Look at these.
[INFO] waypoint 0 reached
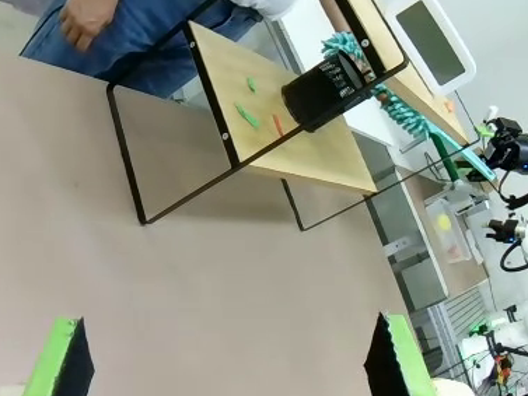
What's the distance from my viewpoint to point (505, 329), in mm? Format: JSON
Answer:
{"result_mm": 1988}
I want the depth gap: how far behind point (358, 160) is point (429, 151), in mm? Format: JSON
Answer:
{"result_mm": 1601}
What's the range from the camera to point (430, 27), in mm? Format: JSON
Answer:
{"result_mm": 581}
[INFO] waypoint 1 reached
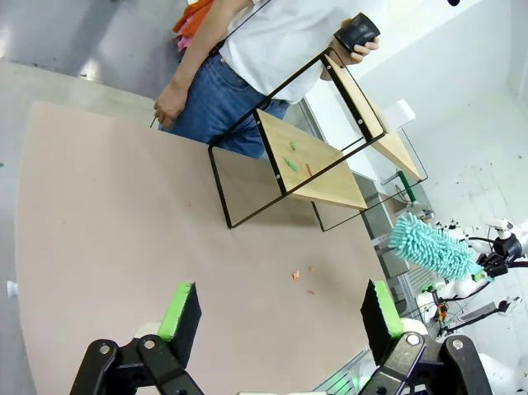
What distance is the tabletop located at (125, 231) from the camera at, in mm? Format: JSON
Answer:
{"result_mm": 435}
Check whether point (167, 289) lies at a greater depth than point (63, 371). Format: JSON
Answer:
{"result": true}
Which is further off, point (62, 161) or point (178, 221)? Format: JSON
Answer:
{"result": "point (178, 221)"}
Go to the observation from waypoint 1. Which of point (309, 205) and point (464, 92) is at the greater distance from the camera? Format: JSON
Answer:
{"result": "point (464, 92)"}
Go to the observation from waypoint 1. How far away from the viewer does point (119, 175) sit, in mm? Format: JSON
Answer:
{"result_mm": 474}
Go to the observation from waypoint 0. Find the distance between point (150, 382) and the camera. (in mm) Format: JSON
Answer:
{"result_mm": 507}
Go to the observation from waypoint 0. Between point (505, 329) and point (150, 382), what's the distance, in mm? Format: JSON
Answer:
{"result_mm": 1923}
